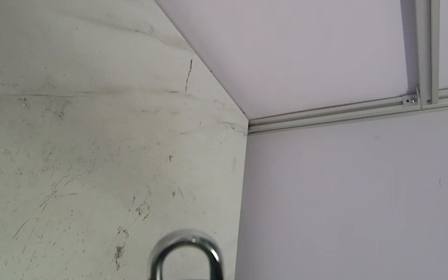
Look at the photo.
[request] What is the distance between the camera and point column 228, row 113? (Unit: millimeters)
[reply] 756 mm
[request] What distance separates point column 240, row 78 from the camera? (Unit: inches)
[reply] 29 in
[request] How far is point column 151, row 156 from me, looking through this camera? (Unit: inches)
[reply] 20 in
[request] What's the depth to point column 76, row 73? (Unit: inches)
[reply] 15 in
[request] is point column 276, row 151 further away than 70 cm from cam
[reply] Yes
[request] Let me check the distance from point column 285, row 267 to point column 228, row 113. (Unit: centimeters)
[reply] 34 cm
